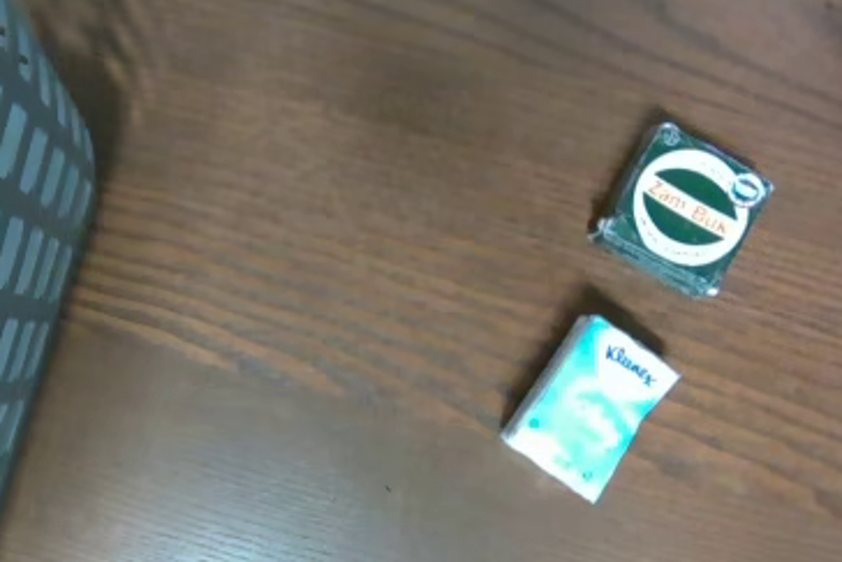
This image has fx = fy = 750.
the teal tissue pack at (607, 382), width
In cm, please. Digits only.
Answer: 5.0
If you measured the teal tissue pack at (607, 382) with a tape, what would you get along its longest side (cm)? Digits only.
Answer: 7.2
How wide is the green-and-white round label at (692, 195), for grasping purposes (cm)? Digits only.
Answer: 5.6
